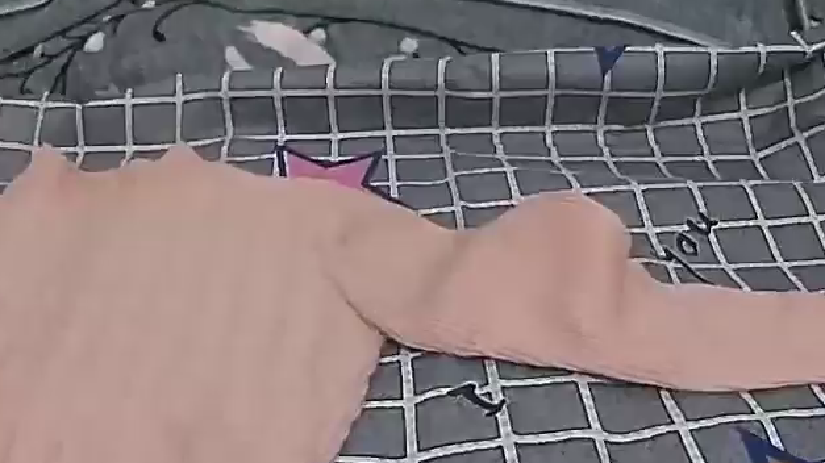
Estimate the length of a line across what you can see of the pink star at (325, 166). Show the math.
Physical size ≈ 7.0 cm
Edge pixels: (279, 164), (374, 170)
Apparent size = √((374 - 279)² + (170 - 164)²) = 95 px
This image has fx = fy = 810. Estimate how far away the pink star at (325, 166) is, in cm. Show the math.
Distance = focal length · physical size / apparent size = 810 · 7.0 / 95 = 59.7 cm
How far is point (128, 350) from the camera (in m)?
0.414
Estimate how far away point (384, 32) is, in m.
0.641
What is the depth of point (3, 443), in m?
0.355
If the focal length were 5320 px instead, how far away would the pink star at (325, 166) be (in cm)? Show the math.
Distance = focal length · physical size / apparent size = 5320 · 7.0 / 95 = 392.0 cm
